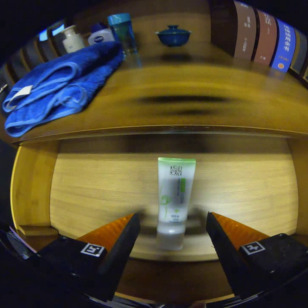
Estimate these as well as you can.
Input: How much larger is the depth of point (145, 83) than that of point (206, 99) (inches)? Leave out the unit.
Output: 0.9
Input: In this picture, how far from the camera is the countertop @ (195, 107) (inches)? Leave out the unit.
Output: 4.4
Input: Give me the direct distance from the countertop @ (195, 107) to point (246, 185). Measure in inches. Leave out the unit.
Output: 5.7
